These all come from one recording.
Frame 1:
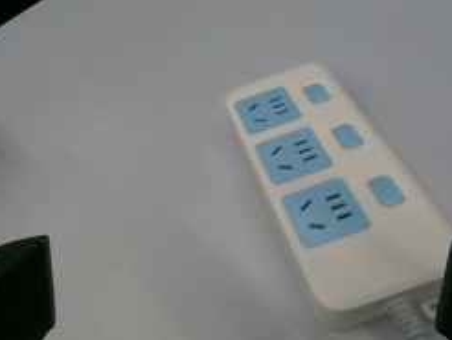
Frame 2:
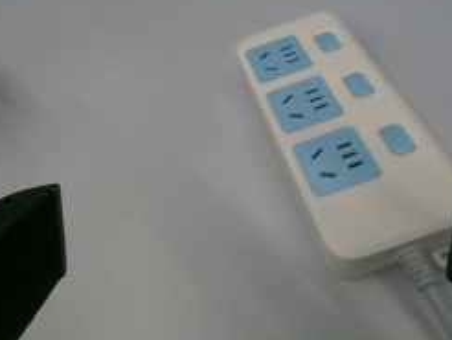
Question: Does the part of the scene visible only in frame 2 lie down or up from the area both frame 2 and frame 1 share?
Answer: down

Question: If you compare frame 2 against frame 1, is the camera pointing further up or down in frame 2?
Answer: down

